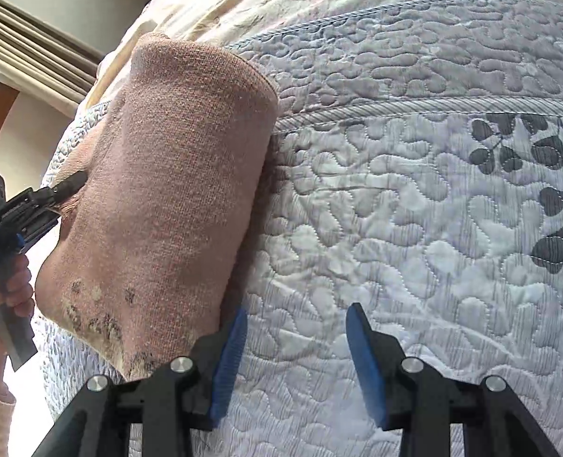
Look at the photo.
- What's the depth to the spot at pixel 446,294?
- 142 mm
- Estimate the camera's range to the spot at pixel 363,301.
- 170 mm
- Which has the lower depth value, the spot at pixel 91,373 or the spot at pixel 172,391?
- the spot at pixel 172,391
